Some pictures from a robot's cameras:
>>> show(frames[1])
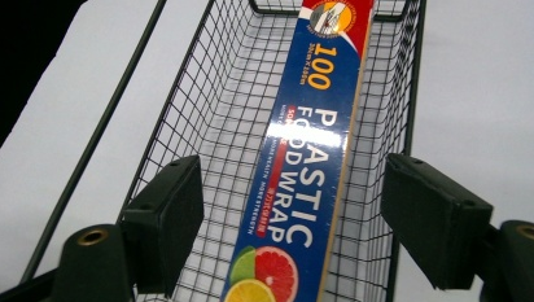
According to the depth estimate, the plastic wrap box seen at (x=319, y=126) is 174 millimetres from the camera.
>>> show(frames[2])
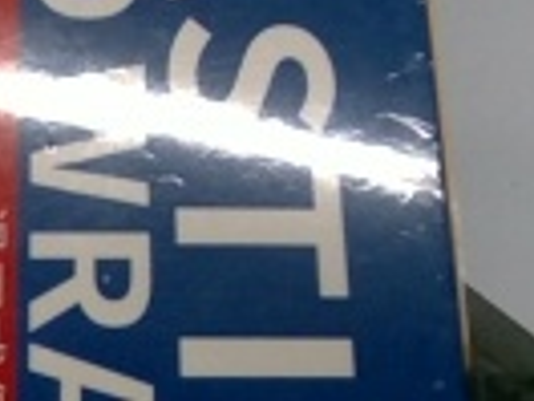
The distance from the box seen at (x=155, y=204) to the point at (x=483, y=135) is 198 millimetres.
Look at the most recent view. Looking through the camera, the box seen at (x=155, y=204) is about 73 millimetres away.
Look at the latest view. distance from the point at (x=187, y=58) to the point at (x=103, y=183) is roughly 13 millimetres
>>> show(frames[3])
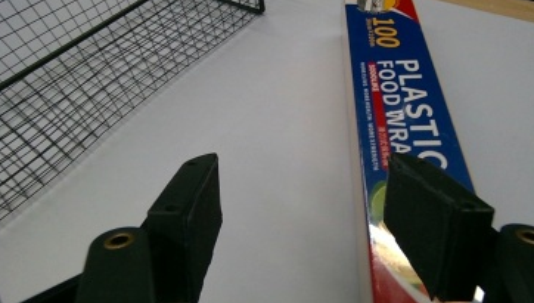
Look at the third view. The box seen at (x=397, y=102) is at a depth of 184 millimetres.
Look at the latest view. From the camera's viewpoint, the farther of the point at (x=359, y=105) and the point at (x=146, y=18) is the point at (x=146, y=18).
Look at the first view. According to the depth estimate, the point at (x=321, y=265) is 146 millimetres from the camera.
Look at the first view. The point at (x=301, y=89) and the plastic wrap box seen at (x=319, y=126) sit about 29 millimetres from each other.
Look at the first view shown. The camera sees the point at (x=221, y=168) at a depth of 244 millimetres.
